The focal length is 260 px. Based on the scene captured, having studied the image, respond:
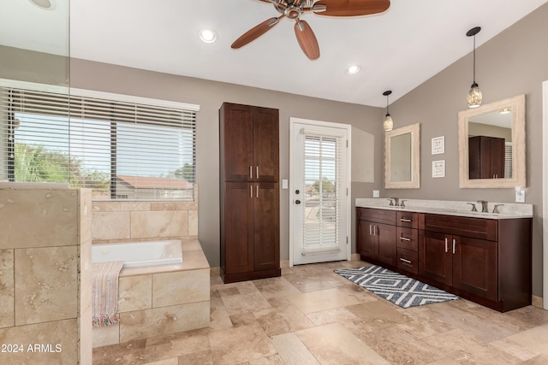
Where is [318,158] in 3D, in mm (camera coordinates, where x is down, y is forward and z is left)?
(-374, 3980, -701)

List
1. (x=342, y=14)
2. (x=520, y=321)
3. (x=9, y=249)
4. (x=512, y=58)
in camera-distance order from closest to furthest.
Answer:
(x=9, y=249)
(x=342, y=14)
(x=520, y=321)
(x=512, y=58)

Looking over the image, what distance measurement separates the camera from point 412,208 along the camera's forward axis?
3328mm

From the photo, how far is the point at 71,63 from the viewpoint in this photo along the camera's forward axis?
288cm

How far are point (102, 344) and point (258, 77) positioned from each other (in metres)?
3.19

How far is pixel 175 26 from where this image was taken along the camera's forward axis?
8.27 feet

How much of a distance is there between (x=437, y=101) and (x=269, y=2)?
295 cm

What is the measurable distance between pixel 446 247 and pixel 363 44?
248cm

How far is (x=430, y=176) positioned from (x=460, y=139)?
63 cm

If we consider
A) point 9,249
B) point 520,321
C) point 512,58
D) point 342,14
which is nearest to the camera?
point 9,249

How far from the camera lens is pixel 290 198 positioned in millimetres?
3799

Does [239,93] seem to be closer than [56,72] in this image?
No

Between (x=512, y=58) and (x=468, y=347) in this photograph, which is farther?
(x=512, y=58)

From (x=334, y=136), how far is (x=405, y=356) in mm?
3047

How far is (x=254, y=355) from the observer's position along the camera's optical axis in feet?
5.89

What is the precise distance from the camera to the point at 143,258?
291 centimetres

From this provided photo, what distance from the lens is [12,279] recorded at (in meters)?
0.90

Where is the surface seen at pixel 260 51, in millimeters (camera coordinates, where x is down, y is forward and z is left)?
(-1517, 2955, 154)

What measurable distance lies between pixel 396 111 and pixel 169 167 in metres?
3.63

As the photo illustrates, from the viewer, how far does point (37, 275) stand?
92 cm

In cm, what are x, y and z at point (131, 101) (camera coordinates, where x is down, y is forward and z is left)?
(-97, 305, 170)

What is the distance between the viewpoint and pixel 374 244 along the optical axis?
3875 millimetres
